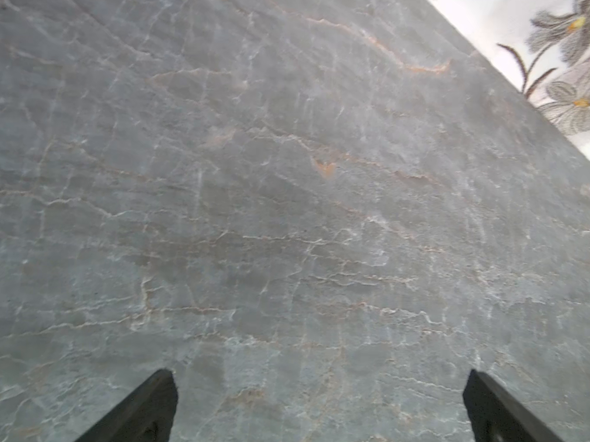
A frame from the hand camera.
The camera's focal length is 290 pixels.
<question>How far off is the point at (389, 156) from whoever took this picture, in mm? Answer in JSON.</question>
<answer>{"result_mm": 247}</answer>
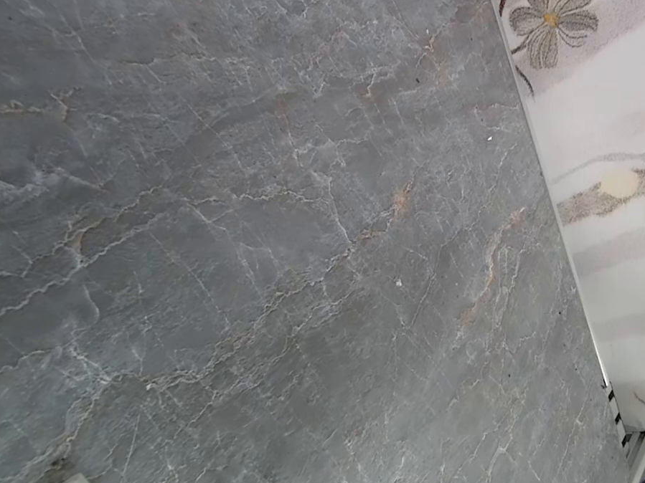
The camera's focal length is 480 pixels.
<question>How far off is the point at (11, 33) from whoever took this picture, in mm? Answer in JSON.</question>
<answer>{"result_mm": 229}</answer>
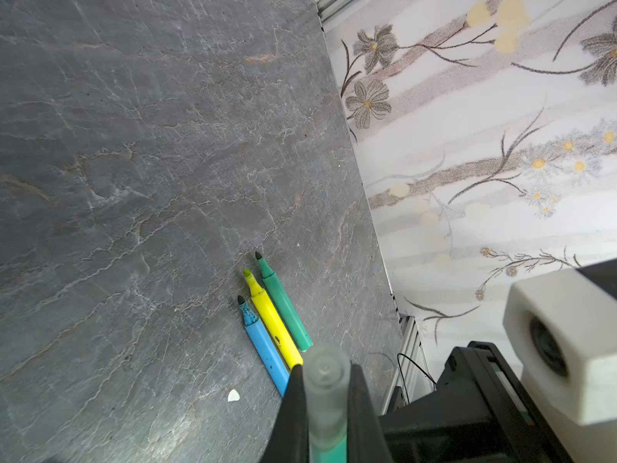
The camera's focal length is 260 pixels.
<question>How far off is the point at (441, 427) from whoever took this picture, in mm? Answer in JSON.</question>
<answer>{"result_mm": 114}</answer>
